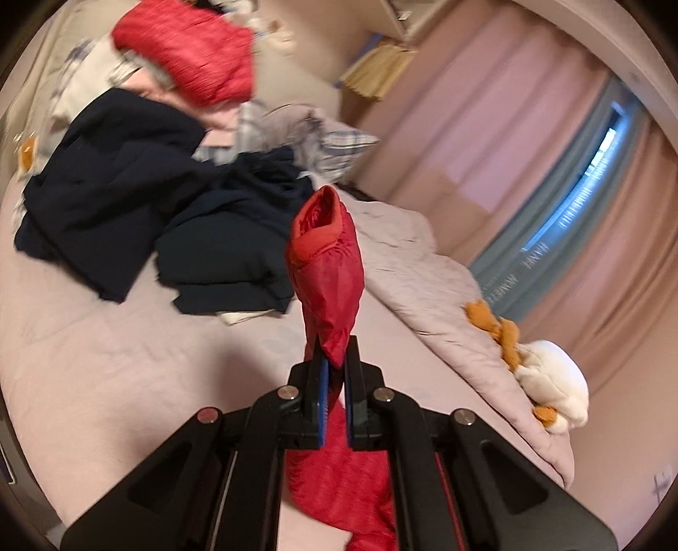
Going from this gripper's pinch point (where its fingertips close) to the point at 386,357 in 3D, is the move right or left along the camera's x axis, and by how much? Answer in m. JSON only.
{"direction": "right", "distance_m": 0.107}

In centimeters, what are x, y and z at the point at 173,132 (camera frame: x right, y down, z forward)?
(-28.1, -24.7, 32.3)

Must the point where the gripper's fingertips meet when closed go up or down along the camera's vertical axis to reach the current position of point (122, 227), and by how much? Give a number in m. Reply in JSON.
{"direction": "up", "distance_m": 0.106}

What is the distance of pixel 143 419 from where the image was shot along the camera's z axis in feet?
0.678

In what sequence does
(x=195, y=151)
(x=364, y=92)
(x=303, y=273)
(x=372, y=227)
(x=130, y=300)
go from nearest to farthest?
(x=303, y=273) → (x=130, y=300) → (x=195, y=151) → (x=372, y=227) → (x=364, y=92)

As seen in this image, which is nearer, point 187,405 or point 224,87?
point 187,405

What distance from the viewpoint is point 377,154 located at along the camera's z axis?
1.334 meters

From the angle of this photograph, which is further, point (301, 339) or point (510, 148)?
point (510, 148)

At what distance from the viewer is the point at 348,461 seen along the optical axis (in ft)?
0.970

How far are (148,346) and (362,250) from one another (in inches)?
24.23

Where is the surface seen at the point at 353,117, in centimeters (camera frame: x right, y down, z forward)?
(8.1, -93.2, 130.8)

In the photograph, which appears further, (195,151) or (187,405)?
(195,151)

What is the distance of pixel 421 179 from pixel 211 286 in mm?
1238

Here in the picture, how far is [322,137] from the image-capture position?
805mm

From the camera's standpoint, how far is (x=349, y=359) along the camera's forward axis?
0.101 metres

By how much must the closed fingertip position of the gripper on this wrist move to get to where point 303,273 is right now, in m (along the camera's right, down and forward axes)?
(-0.014, -0.037, -0.026)

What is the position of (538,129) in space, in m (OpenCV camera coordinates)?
(1.049, -0.778, 0.895)

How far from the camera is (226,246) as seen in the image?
0.387 metres

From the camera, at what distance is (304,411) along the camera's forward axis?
0.076 meters

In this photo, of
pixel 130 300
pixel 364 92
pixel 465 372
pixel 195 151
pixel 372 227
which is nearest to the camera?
pixel 130 300

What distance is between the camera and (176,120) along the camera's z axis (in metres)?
0.328

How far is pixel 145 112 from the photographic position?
0.879 feet

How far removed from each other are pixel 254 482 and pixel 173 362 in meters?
0.327

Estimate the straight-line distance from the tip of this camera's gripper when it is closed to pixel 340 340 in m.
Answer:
0.030

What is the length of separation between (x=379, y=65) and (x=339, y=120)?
1.390 ft

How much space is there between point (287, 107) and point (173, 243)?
1.885ft

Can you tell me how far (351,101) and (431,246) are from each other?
0.953 meters
